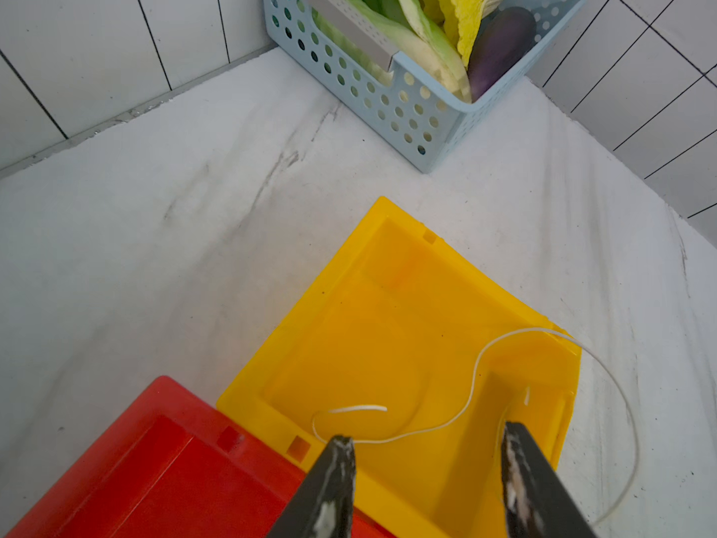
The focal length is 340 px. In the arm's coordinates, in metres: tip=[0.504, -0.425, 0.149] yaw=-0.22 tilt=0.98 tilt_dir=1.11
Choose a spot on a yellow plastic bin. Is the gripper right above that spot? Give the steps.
Yellow plastic bin: at (369, 286)
Where the gripper would land: (341, 442)
Error right in the image ≈ 0.011 m
Error up in the image ≈ 0.090 m
Image right, in the arm's axes = (cos(yaw), sin(yaw)) = (cos(-0.22), sin(-0.22)) = (0.976, -0.218)
Image up, in the arm's axes = (-sin(yaw), cos(yaw)) = (0.218, 0.976)
Move = error right × image right + error up × image up = 0.011 × (0.976, -0.218) + 0.090 × (0.218, 0.976) = (0.030, 0.085) m
Target = tip + move = (0.504, -0.425) + (0.030, 0.085) = (0.534, -0.340) m
Distance to move = √(0.030² + 0.085²) = 0.090 m
Lined up (within 0.02 m)? 0.090 ≥ 0.02, so no
